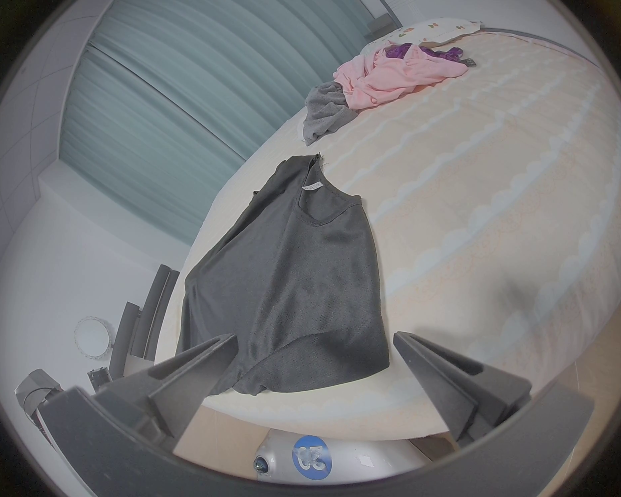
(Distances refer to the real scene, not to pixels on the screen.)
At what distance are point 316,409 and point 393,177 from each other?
0.245m

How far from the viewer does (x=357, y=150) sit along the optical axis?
254mm

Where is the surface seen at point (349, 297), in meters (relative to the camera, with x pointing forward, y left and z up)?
(0.144, -0.034, -0.042)

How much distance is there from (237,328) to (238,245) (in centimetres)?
20.2

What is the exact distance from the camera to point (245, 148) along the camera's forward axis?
4.678 feet

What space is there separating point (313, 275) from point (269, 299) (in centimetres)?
6.2

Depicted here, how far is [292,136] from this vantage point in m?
0.616

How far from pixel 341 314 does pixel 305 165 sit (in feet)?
0.963

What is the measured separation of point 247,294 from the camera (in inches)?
10.08

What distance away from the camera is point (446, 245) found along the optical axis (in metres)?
0.112

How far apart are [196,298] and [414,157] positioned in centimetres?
56.9

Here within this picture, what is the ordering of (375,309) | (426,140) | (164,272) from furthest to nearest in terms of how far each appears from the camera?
(164,272) → (426,140) → (375,309)

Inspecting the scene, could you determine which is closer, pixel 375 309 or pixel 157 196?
pixel 375 309

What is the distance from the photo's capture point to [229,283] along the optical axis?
0.320 metres

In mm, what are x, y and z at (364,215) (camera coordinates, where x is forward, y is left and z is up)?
(179, -58, 35)

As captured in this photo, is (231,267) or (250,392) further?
(231,267)

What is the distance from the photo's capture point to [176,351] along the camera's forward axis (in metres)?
0.369

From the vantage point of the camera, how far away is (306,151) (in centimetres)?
40.1

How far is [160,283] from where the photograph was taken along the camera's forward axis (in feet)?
5.795

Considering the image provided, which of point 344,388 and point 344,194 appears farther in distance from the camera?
point 344,194

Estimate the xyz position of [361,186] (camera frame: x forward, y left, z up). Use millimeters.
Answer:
(207, -64, 78)

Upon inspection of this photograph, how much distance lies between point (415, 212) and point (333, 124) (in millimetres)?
327

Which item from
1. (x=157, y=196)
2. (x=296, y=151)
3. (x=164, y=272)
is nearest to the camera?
(x=296, y=151)
